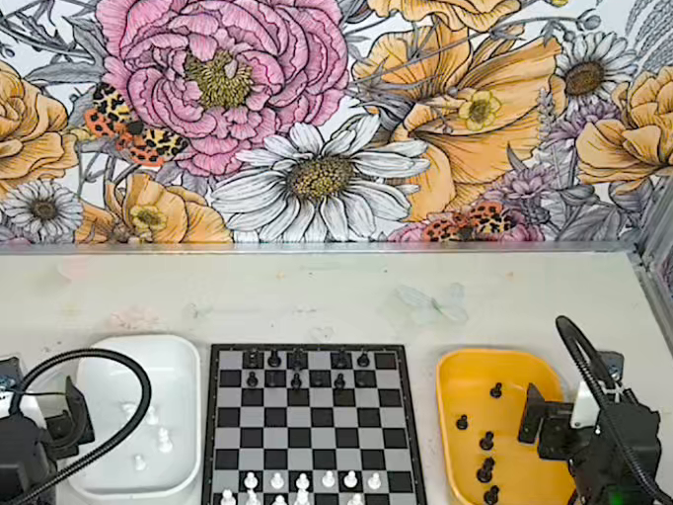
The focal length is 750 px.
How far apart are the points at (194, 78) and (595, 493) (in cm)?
73.5
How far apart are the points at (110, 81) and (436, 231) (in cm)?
59.0
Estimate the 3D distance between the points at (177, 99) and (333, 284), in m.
0.387
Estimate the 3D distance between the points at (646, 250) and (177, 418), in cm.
84.5
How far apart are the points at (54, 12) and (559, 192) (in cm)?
80.9
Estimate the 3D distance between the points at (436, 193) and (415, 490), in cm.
50.2
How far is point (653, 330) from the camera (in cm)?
115.0
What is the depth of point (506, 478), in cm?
97.0
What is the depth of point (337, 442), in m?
0.996
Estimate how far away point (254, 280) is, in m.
1.219
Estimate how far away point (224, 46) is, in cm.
101.6
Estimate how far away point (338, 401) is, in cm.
103.8
